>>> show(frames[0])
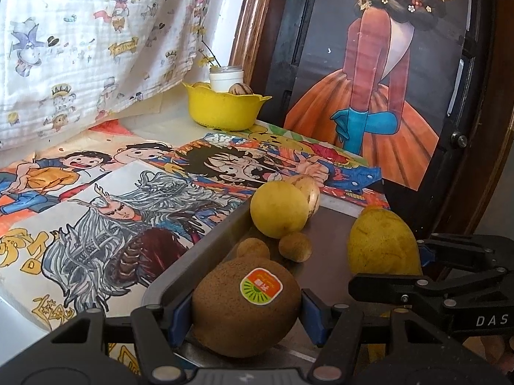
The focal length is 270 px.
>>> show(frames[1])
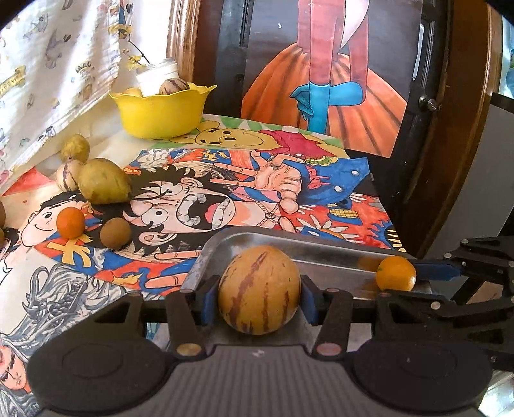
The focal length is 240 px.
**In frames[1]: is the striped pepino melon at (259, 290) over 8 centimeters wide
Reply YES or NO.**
NO

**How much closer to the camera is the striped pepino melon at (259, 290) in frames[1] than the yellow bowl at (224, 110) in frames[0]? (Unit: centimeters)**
45.7 centimeters

